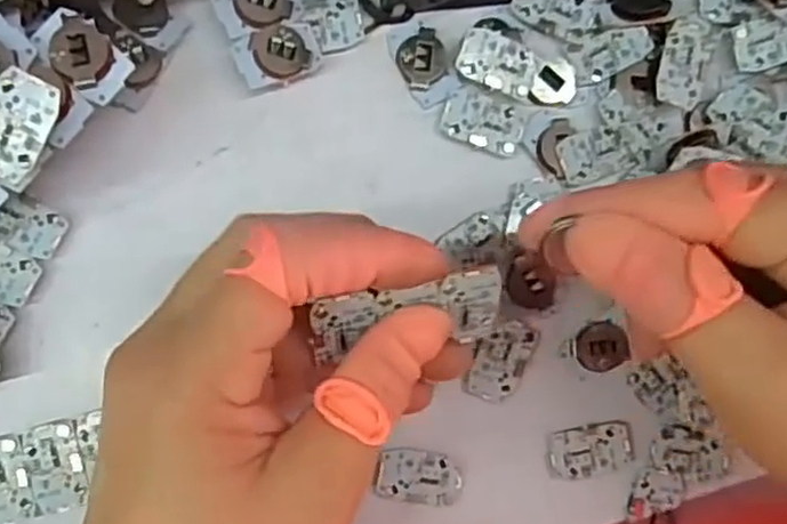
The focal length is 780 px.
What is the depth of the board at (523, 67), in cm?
27.7
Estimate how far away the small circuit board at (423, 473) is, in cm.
27.6
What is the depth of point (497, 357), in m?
0.278
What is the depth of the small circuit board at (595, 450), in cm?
28.2
